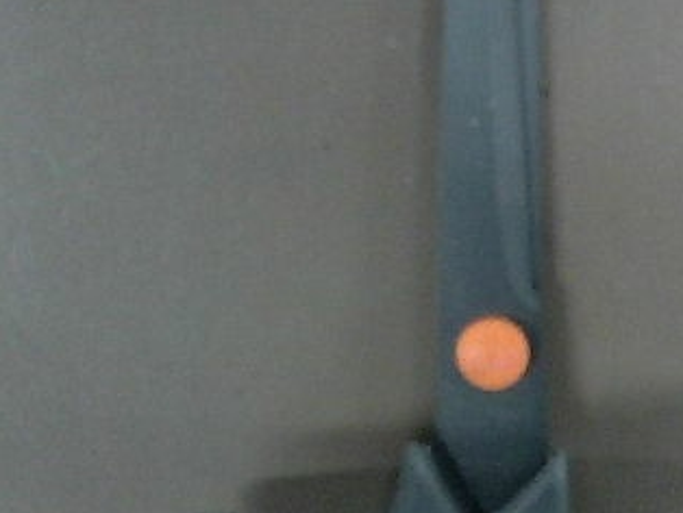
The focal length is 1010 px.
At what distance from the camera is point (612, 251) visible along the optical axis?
14.4 centimetres

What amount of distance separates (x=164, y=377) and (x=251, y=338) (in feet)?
0.046

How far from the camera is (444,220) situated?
145 millimetres

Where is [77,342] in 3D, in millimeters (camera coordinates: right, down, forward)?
(-38, 12, 150)

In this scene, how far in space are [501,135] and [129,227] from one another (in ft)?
0.179

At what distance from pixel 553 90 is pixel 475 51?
1.3cm

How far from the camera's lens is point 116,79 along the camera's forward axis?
14.6 centimetres

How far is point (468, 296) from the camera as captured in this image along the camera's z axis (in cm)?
14.6

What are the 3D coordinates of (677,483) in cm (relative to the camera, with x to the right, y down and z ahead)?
(5.1, 3.5, 14.7)

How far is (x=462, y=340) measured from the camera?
14.6 cm

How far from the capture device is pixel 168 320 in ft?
0.486

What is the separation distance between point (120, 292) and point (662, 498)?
0.282ft

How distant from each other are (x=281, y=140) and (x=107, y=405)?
0.152 ft

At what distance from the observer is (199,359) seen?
5.84 inches

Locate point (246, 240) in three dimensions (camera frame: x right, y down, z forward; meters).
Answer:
(-0.013, -0.002, 0.146)

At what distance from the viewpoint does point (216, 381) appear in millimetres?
149

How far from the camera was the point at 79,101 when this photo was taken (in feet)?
0.481

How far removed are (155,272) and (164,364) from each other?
0.52 inches
